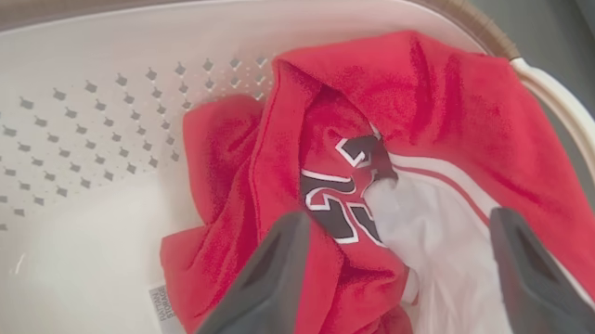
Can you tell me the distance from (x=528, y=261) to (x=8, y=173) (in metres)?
0.251

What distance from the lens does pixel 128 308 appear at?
0.290 metres

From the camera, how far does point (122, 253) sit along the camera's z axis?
11.76 inches

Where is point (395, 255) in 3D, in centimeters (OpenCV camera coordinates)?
(5.7, 5.2, 25.8)

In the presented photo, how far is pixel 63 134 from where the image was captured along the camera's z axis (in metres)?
0.246

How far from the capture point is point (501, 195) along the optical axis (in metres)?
0.183

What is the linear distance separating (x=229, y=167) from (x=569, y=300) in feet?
0.705

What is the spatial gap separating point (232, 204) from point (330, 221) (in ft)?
0.167

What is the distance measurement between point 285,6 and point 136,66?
0.231 feet

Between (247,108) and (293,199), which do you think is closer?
(293,199)

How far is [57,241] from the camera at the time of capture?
0.968 ft

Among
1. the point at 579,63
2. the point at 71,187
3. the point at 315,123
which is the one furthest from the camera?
the point at 579,63

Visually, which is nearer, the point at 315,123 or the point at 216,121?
the point at 315,123

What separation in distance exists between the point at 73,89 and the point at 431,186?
0.169m

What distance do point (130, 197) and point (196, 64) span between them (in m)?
0.114

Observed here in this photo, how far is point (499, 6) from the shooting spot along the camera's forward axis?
0.419m

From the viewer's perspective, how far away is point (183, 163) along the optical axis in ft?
1.002

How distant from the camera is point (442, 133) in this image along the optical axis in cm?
20.7

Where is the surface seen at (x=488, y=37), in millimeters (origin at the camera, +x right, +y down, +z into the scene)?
(90, -62, 203)

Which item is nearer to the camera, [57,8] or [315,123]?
[57,8]

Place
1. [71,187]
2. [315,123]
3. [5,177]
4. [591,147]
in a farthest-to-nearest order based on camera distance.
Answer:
[71,187], [5,177], [315,123], [591,147]

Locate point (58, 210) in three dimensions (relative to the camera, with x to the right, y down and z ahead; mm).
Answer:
(-133, 25, 293)

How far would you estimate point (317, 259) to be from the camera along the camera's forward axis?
0.764 ft
